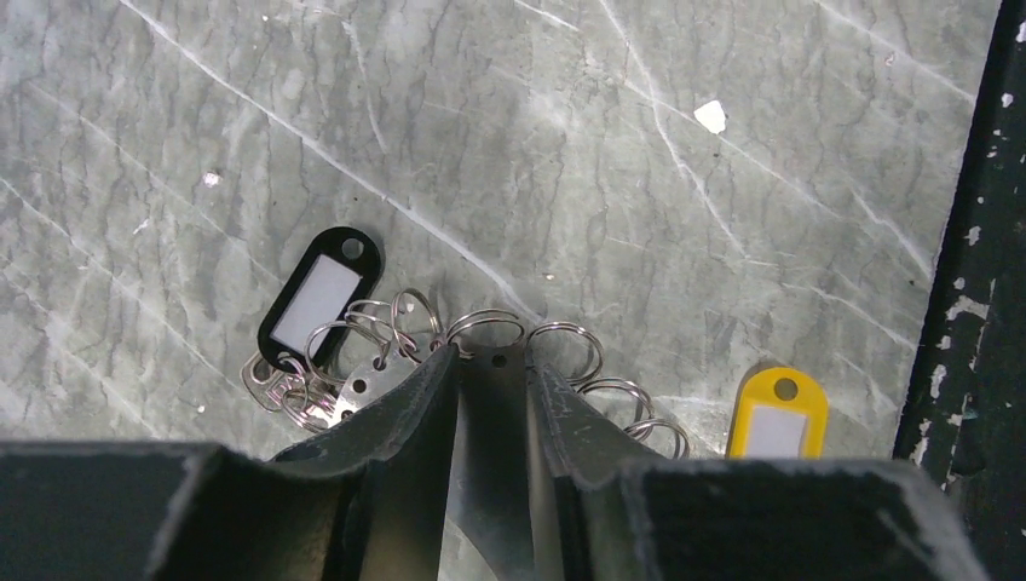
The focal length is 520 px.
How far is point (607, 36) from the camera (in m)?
0.162
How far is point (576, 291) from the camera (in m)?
0.158
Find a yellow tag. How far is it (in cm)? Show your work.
Position in the image: (778, 430)
Edge pixels: (736, 412), (826, 412)
Apparent size = 826 - 736 = 90 px
Actual size ≈ 2.5 cm
Distance from the camera = focal length × actual size / apparent size = 520 × 2.5 / 90 = 14.4 cm
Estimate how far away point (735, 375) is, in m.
0.153
